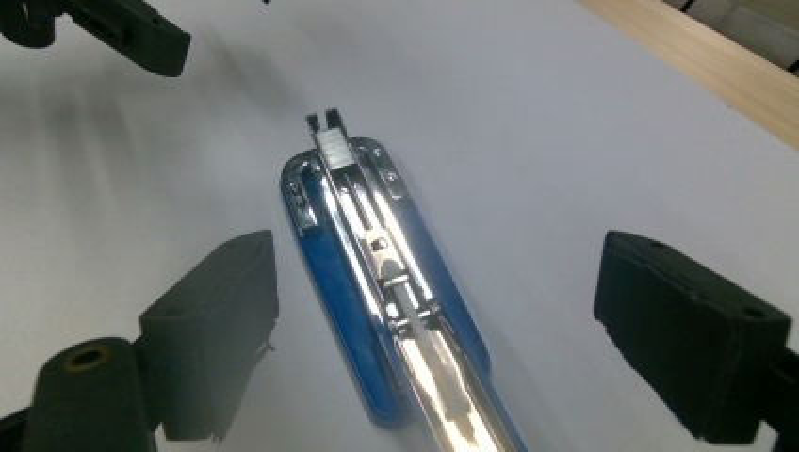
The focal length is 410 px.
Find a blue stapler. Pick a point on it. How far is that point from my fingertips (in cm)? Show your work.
Where the fingertips would meet: at (431, 249), depth ≈ 11.2 cm
Blue stapler: at (400, 319), depth ≈ 13.9 cm
Forward = object depth - fingertip depth = 13.9 - 11.2 = 2.7 cm
Right of the fingertips ≈ -0.8 cm
Down from the fingertips ≈ 2.5 cm
Straight-line distance = √(forward² + right² + down²) = √(2.7² + (-0.8)² + 2.5²) = 3.8 cm
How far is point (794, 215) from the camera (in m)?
0.196
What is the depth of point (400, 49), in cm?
28.2
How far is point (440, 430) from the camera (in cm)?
11.9
